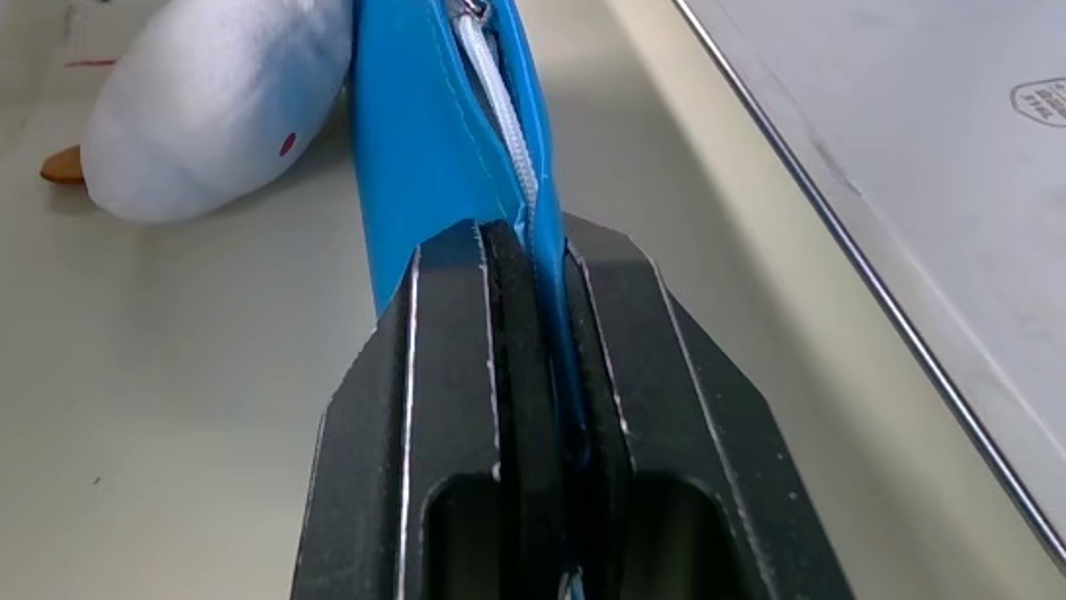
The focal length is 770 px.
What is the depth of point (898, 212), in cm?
18.3
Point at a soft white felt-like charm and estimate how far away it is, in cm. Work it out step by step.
Pixel: (220, 96)
Endpoints: (148, 23), (306, 144)
Apparent size = √((306 - 148)² + (144 - 23)²) = 199 px
Real size ≈ 4.6 cm
Distance from the camera = focal length · real size / apparent size = 770 · 4.6 / 199 = 17.8 cm
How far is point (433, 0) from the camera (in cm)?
12.6
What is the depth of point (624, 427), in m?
0.06
